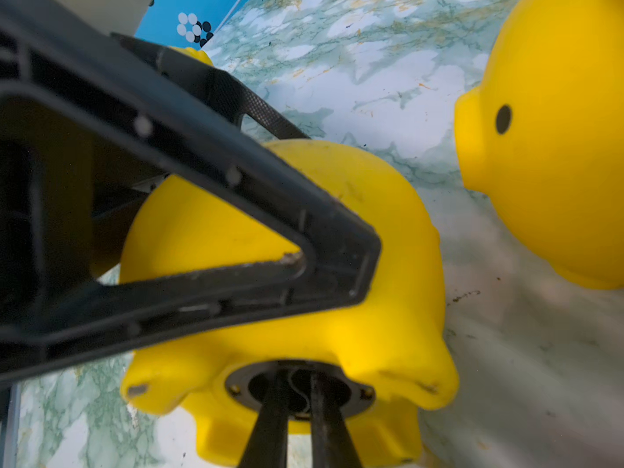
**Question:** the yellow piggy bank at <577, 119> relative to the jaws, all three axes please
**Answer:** right 2.7 in, then up 3.0 in, then forward 0.4 in

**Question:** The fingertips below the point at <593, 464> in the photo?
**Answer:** no

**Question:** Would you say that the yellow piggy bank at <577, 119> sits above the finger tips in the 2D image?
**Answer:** yes

